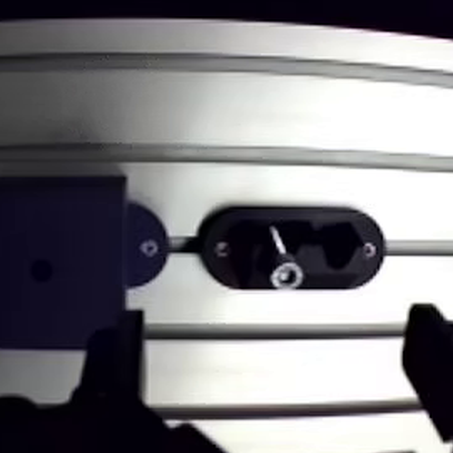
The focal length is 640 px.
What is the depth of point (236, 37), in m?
0.332
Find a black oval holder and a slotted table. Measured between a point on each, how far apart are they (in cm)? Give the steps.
Black oval holder: pixel (291, 249), depth ≈ 31.6 cm
Slotted table: pixel (296, 102), depth ≈ 33.9 cm
Offset in the image plane ≈ 8.1 cm
Depth offset = 33.9 - 31.6 = 2.3 cm
Distance = sqrt(offset in the image plane^2 + depth offset^2) = sqrt(8.1^2 + 2.3^2) = 8.4 cm
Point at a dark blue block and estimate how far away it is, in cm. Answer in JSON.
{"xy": [40, 263], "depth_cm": 28.2}
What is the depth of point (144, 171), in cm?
34.5
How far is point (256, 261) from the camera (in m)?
0.321
